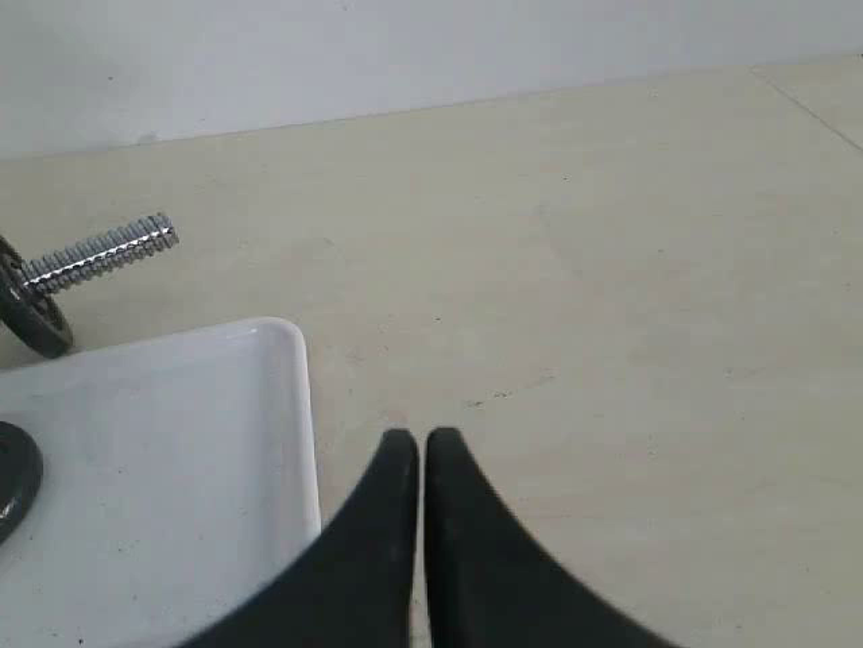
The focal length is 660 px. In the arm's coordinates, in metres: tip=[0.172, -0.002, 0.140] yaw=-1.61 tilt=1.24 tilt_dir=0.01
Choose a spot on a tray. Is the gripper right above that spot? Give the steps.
Tray: pixel (202, 444)
Where the gripper would land: below the image
Error right in the image ≈ -0.134 m
Error up in the image ≈ 0.145 m
Image right, in the arm's axes = (cos(yaw), sin(yaw)) = (cos(-1.61), sin(-1.61)) = (-0.039, -0.999)
Image up, in the arm's axes = (-sin(yaw), cos(yaw)) = (0.999, -0.039)
Move = error right × image right + error up × image up = -0.134 × (-0.039, -0.999) + 0.145 × (0.999, -0.039) = (0.150, 0.128) m
Target = tip + move = (0.172, -0.002) + (0.150, 0.128) = (0.322, 0.126) m
Distance to move = √(0.150² + 0.128²) = 0.197 m
Lined up (within 0.02 m)? 0.197 ≥ 0.02, so no
